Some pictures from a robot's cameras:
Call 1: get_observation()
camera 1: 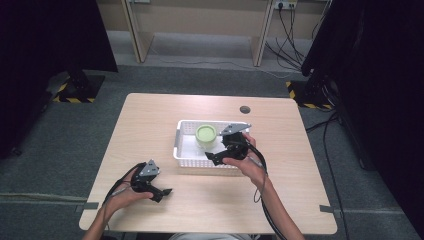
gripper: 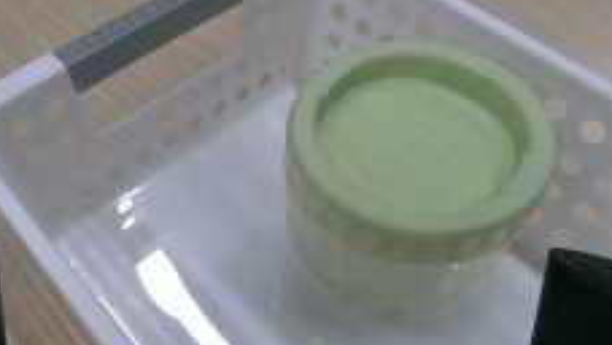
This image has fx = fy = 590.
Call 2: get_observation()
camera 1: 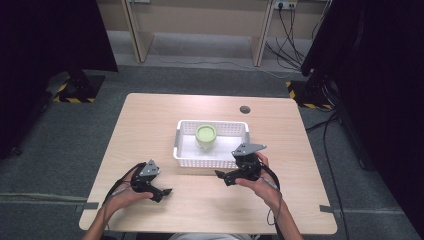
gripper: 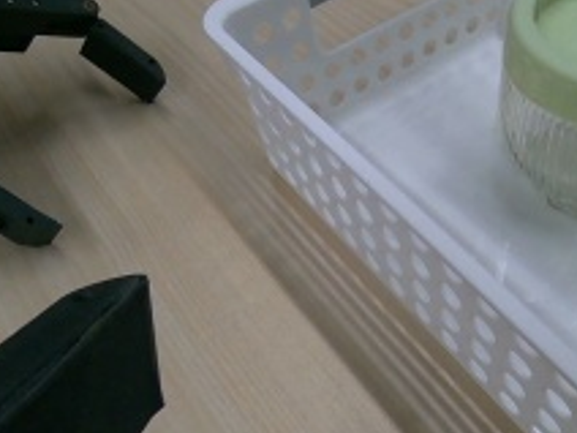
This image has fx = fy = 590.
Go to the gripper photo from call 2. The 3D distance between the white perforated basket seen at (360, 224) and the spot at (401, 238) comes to 2.8 cm.
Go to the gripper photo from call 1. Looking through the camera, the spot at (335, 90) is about 20.3 cm away.
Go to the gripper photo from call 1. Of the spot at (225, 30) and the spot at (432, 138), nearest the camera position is the spot at (432, 138).
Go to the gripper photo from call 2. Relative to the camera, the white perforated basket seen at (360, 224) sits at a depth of 20.4 cm.
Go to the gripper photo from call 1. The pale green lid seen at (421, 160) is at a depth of 19.3 cm.
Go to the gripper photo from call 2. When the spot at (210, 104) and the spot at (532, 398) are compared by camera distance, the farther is the spot at (210, 104).
